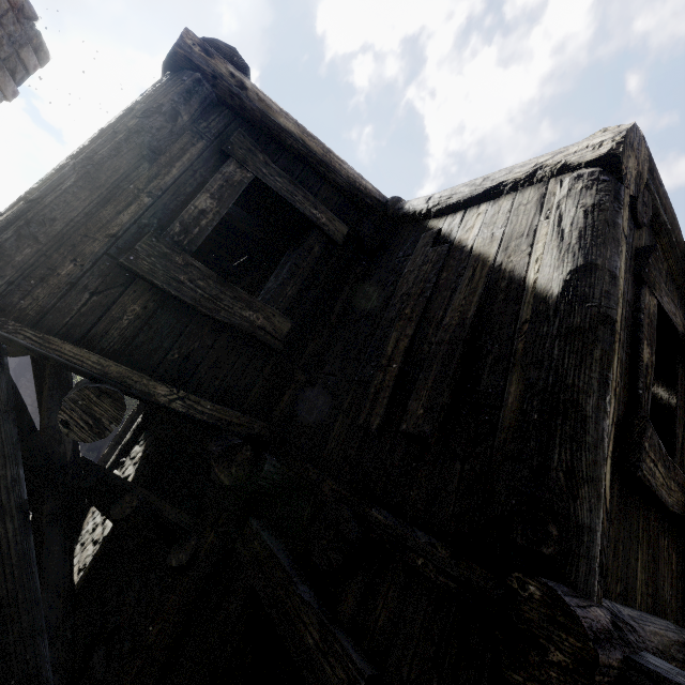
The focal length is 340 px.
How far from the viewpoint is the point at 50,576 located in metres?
2.98

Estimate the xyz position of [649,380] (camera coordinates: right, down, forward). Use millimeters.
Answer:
(1782, 221, 1990)

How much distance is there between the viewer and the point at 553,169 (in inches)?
91.7

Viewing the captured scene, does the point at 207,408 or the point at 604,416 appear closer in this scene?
the point at 604,416

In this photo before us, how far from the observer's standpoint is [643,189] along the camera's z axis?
2219 mm

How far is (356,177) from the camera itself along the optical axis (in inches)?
148

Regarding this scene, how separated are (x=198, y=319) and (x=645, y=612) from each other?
3.27m

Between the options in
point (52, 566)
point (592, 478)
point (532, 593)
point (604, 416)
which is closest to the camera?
point (532, 593)

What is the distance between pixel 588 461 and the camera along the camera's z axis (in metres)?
1.36

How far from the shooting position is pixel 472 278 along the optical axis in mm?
2324

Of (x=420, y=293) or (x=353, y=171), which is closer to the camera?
(x=420, y=293)

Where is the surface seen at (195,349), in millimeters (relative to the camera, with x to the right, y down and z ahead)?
(-1150, 54, 2676)

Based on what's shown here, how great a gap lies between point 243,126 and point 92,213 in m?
1.51

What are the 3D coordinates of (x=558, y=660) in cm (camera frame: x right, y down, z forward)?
(60, 89, 96)

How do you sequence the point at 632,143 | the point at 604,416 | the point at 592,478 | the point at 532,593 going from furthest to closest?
the point at 632,143
the point at 604,416
the point at 592,478
the point at 532,593

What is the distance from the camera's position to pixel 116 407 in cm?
198

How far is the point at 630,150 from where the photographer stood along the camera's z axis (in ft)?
6.77

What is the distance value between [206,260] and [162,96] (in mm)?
4475

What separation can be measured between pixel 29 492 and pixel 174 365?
2729 millimetres

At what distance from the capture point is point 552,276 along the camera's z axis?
72.9 inches

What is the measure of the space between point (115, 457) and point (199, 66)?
6.31 metres

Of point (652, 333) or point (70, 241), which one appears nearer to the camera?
point (652, 333)

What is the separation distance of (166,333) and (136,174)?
1171mm
